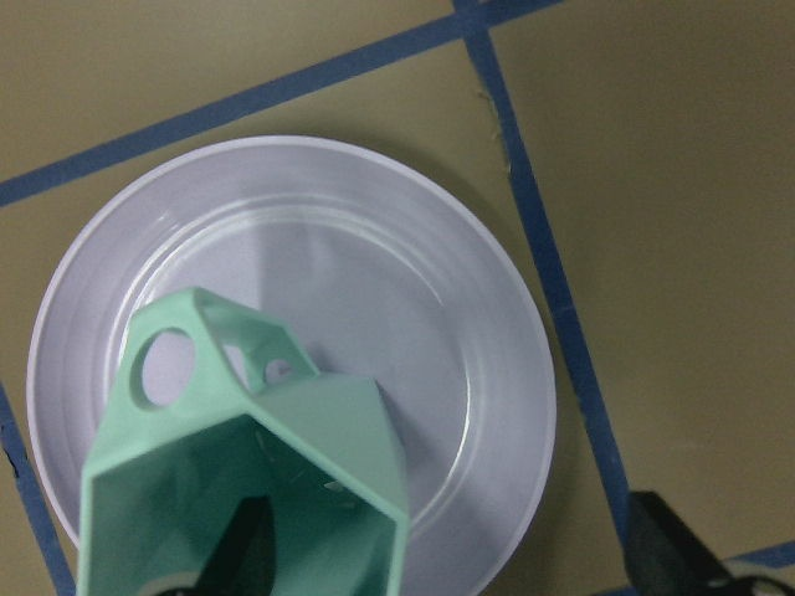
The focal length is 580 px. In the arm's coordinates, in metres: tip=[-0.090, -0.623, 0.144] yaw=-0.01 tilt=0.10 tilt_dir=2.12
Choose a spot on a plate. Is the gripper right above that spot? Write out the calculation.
Plate: pixel (318, 232)
Spot straight below the gripper: (442, 424)
Gap right in the picture ≈ -0.052 m
Gap up in the picture ≈ 0.085 m
Picture right, in the arm's axes = (cos(yaw), sin(yaw)) = (cos(-0.01), sin(-0.01)) = (1.000, -0.010)
Picture up, in the arm's axes = (-sin(yaw), cos(yaw)) = (0.010, 1.000)
Move = gap right × picture right + gap up × picture up = -0.052 × (1.000, -0.010) + 0.085 × (0.010, 1.000) = (-0.051, 0.086) m
Target = tip + move = (-0.090, -0.623) + (-0.051, 0.086) = (-0.141, -0.537) m
Distance to move = √((-0.051)² + 0.086²) = 0.100 m
Lined up (within 0.02 m)? 0.100 ≥ 0.02, so no
